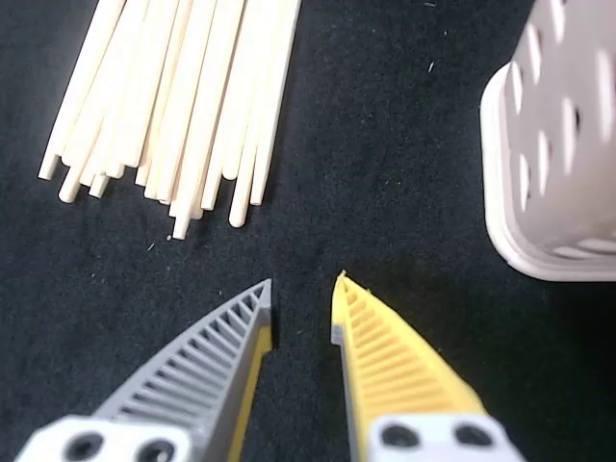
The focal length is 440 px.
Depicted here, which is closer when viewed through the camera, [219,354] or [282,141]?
[219,354]

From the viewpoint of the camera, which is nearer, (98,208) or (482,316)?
(482,316)

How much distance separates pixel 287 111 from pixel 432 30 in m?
0.059

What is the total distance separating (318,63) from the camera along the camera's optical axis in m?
0.164

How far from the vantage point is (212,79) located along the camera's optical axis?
0.551 ft

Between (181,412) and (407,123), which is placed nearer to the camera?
(181,412)

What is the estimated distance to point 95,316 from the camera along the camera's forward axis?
0.165 m

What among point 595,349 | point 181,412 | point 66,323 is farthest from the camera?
point 66,323

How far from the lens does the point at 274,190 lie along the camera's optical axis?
15.9 cm

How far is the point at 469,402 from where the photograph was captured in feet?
0.240

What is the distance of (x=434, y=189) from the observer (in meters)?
0.147

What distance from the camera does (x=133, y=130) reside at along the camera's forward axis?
6.68 inches

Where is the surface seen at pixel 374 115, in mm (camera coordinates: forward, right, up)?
(156, 27, 39)

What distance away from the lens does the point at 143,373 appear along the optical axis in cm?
9.6

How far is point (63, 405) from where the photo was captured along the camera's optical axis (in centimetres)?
16.1

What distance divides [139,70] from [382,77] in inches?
3.76

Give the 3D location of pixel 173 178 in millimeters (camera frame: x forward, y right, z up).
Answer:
(163, -46, 18)

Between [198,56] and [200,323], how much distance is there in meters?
0.109

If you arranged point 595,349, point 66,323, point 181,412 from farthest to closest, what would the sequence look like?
1. point 66,323
2. point 595,349
3. point 181,412

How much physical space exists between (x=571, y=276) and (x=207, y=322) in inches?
4.16

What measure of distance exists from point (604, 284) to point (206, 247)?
0.423ft

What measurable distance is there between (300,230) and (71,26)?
14.0cm

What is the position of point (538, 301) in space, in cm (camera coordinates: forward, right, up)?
(13.4, 7.3, -2.3)
